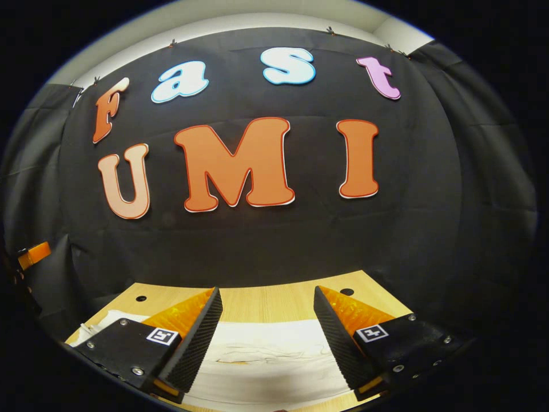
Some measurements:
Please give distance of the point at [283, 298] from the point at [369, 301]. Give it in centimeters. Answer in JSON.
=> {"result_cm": 31.7}
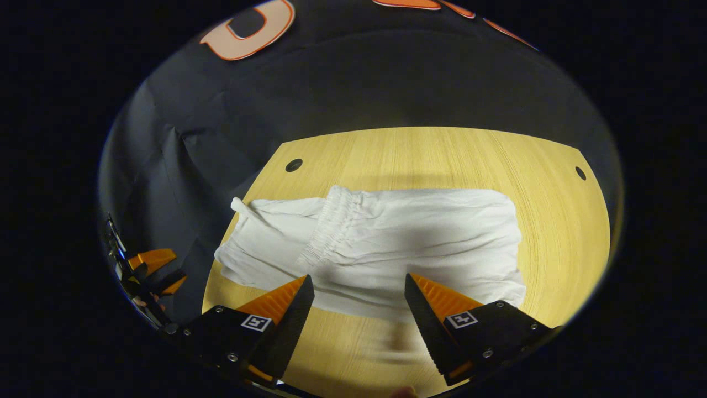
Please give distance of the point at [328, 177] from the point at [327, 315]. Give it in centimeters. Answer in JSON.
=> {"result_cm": 32.2}
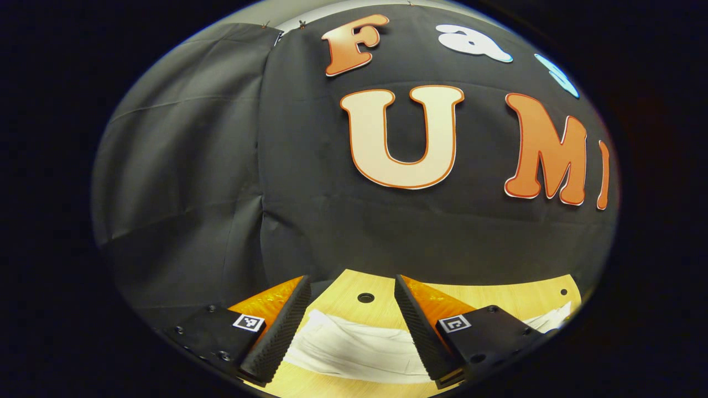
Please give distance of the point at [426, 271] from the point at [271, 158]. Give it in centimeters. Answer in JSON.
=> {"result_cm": 65.9}
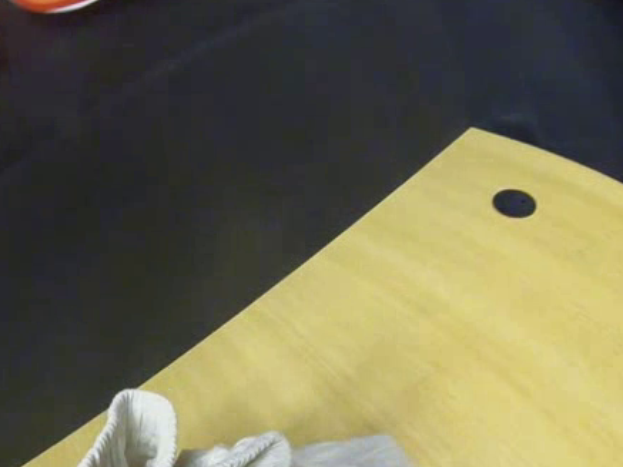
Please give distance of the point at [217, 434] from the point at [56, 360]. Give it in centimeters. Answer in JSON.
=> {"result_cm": 18.9}
